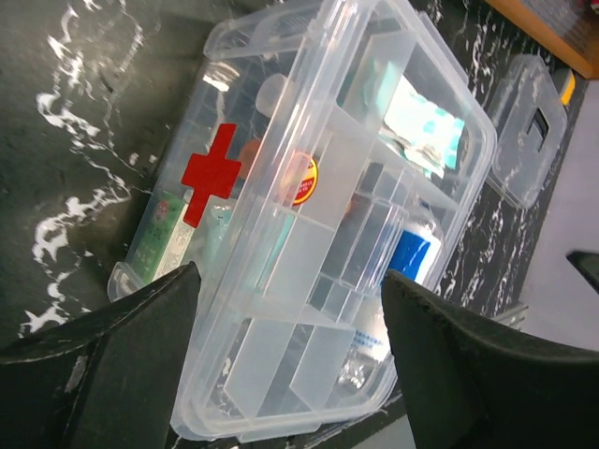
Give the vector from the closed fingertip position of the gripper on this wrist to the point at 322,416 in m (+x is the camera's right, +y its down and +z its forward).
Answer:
(0.019, 0.092, 0.064)

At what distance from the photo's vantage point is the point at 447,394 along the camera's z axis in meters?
0.083

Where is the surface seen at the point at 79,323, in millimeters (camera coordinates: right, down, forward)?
(-52, 23, 88)

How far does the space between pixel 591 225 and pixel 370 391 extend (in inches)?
29.03

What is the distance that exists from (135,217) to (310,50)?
0.156 meters

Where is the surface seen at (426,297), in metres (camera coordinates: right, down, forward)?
(0.038, 0.020, 0.105)

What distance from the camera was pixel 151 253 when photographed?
8.49 inches

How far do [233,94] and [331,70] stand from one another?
116 millimetres

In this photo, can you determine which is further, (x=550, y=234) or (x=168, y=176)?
(x=550, y=234)

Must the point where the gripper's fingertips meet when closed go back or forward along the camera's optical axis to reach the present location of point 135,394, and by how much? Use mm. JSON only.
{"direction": "back", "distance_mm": 59}

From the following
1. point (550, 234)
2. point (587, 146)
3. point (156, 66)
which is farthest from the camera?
point (550, 234)

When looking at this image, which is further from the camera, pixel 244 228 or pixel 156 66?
pixel 156 66

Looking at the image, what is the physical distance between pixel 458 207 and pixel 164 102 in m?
0.203

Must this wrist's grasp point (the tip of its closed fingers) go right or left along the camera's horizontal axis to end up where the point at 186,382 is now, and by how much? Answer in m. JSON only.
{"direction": "left", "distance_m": 0.041}

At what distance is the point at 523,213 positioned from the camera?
2.177 feet

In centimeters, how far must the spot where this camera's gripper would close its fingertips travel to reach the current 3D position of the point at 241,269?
1.9

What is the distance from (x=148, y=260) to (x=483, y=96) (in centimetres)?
44.7

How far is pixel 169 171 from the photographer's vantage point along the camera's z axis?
0.783 feet

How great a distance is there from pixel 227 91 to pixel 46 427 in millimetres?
227

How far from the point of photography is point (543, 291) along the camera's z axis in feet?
2.620

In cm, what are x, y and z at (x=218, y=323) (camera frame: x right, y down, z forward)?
(-3.1, 4.0, 15.1)

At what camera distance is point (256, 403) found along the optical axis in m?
0.181

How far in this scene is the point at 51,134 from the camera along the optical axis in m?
0.196

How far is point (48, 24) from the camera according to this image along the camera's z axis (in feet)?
0.597

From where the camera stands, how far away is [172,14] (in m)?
0.215

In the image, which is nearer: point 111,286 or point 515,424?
point 515,424

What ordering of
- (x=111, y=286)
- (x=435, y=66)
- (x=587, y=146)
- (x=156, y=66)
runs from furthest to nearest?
1. (x=587, y=146)
2. (x=111, y=286)
3. (x=156, y=66)
4. (x=435, y=66)
